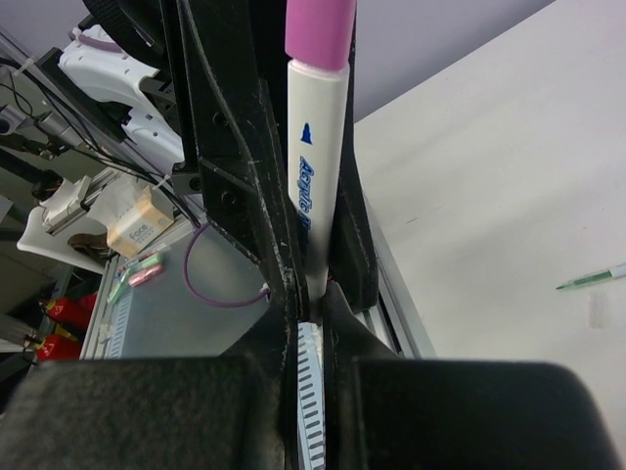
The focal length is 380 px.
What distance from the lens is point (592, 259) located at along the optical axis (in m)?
0.371

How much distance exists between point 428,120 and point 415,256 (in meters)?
0.251

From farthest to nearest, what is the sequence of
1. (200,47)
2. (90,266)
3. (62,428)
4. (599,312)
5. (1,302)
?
1. (1,302)
2. (90,266)
3. (599,312)
4. (200,47)
5. (62,428)

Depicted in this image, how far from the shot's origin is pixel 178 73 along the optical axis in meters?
0.145

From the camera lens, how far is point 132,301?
0.757m

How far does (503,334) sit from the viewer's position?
37.5cm

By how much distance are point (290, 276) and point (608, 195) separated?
43.8 centimetres

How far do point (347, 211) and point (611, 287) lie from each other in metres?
0.365

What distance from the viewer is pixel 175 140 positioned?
0.446 m

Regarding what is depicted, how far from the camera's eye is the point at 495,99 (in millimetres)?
560

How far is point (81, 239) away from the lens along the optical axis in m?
1.519

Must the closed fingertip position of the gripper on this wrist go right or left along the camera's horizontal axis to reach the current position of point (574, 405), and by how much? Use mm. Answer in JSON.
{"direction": "right", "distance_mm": 23}

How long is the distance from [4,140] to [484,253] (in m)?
1.249

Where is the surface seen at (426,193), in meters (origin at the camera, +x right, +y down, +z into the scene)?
(0.151, -0.063, 0.527)

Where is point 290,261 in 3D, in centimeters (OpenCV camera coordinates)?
(-0.7, 0.6, 9.6)

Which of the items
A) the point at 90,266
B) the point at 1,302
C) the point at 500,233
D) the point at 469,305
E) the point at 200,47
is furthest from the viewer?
the point at 1,302

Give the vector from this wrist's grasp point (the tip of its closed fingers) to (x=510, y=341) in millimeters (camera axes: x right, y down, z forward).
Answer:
(189, 79, 219)

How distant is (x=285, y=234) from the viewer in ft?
0.323

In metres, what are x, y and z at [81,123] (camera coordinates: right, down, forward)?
(-0.390, -0.191, 0.628)

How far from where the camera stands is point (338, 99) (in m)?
0.082

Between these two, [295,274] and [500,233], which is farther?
[500,233]

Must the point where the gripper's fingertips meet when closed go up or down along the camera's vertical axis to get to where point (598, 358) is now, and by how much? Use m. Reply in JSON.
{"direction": "down", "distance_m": 0.083}

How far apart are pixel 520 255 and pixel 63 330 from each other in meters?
2.306

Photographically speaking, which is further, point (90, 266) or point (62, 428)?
point (90, 266)

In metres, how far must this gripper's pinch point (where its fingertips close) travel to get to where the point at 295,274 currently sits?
0.055

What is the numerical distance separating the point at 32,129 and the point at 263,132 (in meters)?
0.788

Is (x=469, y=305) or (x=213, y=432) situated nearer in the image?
(x=213, y=432)
